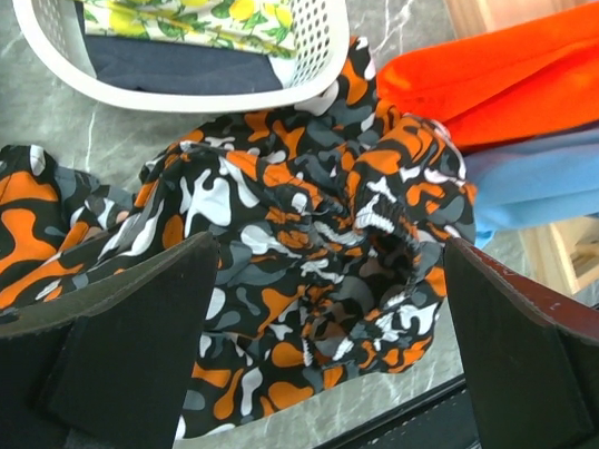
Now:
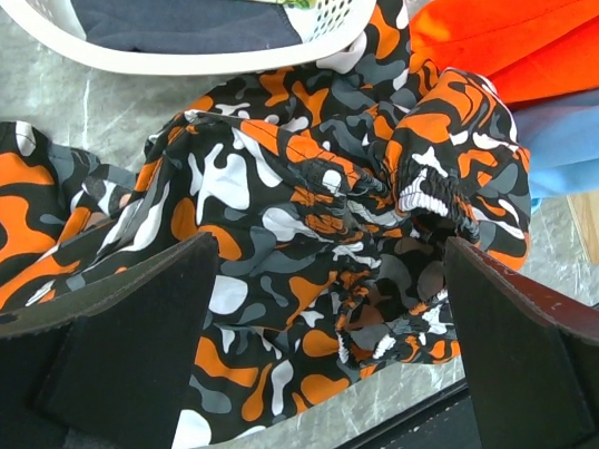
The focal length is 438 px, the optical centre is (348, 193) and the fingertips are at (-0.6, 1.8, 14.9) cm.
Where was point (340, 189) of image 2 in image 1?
[306, 209]
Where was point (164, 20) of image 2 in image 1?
[164, 64]
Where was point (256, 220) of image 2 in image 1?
[235, 235]
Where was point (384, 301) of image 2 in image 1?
[348, 319]
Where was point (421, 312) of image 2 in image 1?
[374, 318]
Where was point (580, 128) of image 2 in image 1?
[518, 172]
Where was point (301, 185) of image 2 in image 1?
[274, 206]
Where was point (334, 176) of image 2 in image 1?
[301, 198]
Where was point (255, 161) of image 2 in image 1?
[237, 185]
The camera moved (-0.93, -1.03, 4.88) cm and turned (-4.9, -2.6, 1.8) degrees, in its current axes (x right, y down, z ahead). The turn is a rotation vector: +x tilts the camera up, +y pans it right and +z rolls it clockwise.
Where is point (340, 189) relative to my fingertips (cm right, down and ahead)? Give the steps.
Same point in image 1: (306, 209)
Lens distortion: small, but there's too little parallax to triangulate reliably
Depth ≈ 21.1 cm
Right of the camera = (x − centre x) × depth / focal length = (340 − 348) × 21.1 / 438 = -0.4 cm
Down from the camera = (y − centre y) × depth / focal length = (189 − 193) × 21.1 / 438 = -0.2 cm
From the fingertips = (right, down, depth) − fingertips = (-0.4, -0.2, 21.1) − (-0.6, 1.8, 14.9) = (0.2, -2.0, 6.2) cm
Between the fingers? no
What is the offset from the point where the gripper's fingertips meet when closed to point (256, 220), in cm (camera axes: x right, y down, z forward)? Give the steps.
Same point in image 1: (235, 235)
Lens distortion: small
With the camera's turn undone = (235, 235) rotated by (4.9, 2.6, -1.8) degrees = (257, 200)
Shift in y = 200 − 220 = -20 px
Pixels from centre = 200 − 193 = 7 px
Depth = (focal length × move down − pixels from centre × move ahead) / shift = (438 × (-1.03) − 7 × 4.88) / (-20) = (-451.14 − 34.16) / (-20) = -485.3 / (-20) = 24.3 cm
Right of the camera = (x − centre x) × depth / focal length = (256 − 348) × 24.3 / 438 = -5.1 cm
Down from the camera = (y − centre y) × depth / focal length = (220 − 193) × 24.3 / 438 = 1.5 cm
From the fingertips = (right, down, depth) − fingertips = (-5.1, 1.5, 24.3) − (-0.6, 1.8, 14.9) = (-4.5, -0.3, 9.4) cm
Between the fingers? no
